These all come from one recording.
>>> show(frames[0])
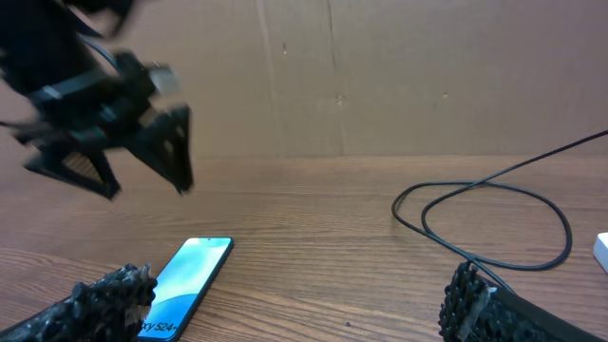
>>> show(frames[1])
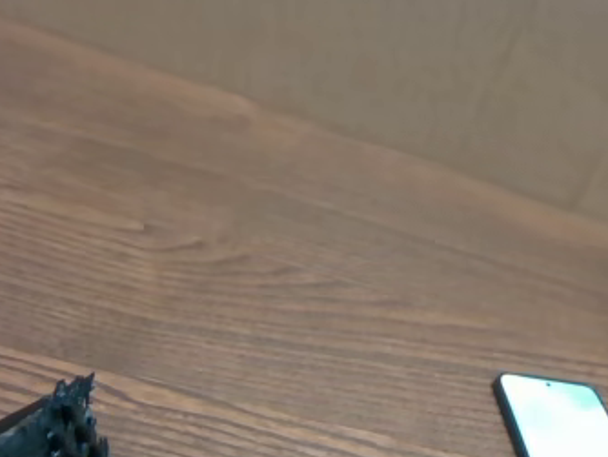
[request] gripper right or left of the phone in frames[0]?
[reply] right
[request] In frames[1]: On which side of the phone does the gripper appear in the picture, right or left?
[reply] left
